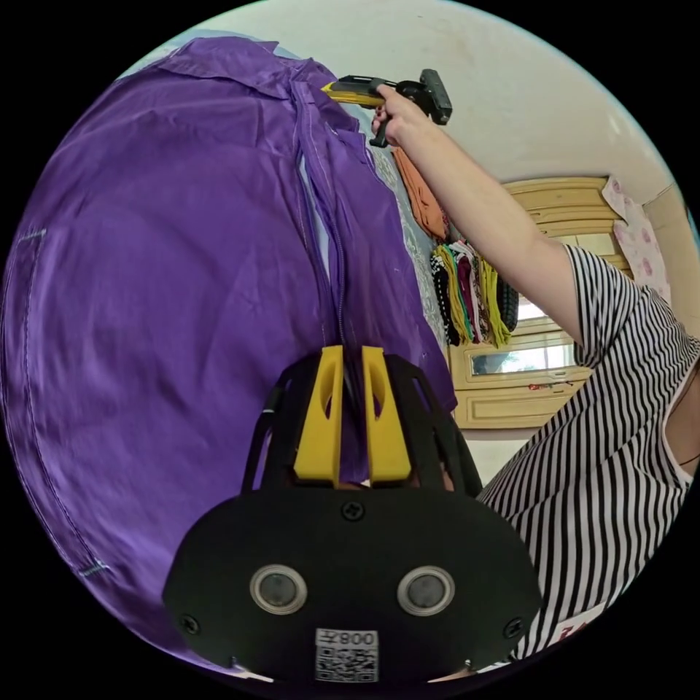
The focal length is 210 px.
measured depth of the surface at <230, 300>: 5.1 inches.
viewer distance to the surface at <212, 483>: 4.1 inches.
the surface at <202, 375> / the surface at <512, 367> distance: 86.6 inches.
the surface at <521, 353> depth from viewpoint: 59.4 inches.
